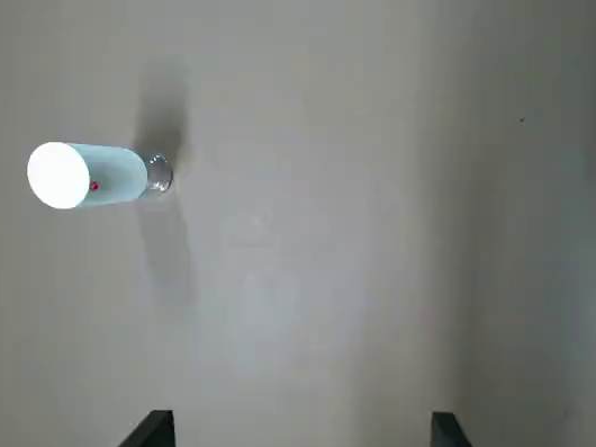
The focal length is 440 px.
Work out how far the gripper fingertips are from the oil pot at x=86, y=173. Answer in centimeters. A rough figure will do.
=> Something like 34cm.
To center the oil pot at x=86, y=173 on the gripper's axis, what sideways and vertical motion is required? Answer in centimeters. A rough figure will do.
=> Go 21cm to the left and 11cm up.
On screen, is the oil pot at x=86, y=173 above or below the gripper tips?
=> The oil pot at x=86, y=173 appears above the gripper tips in the photo.
